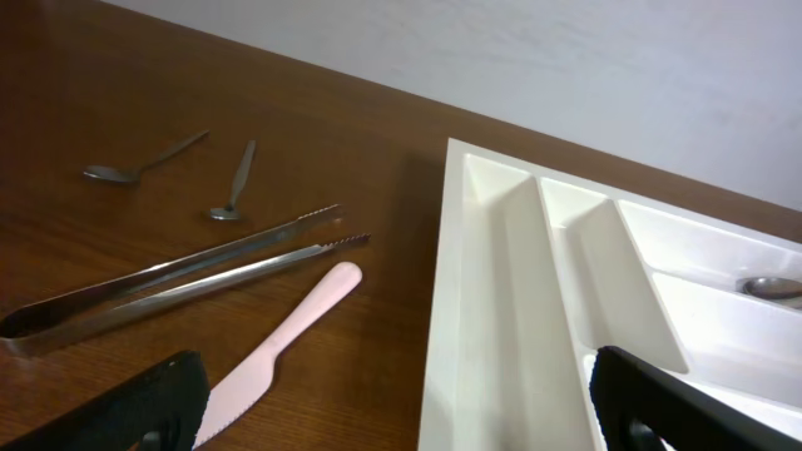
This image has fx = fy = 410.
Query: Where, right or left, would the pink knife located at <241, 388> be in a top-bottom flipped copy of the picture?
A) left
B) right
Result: A
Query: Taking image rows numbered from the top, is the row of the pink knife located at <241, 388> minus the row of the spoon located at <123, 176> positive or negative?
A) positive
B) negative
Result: A
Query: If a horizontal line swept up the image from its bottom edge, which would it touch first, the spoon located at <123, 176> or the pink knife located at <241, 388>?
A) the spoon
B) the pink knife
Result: B
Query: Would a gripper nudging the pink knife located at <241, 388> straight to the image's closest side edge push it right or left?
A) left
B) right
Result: A
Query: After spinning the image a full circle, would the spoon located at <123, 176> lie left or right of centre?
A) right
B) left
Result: B
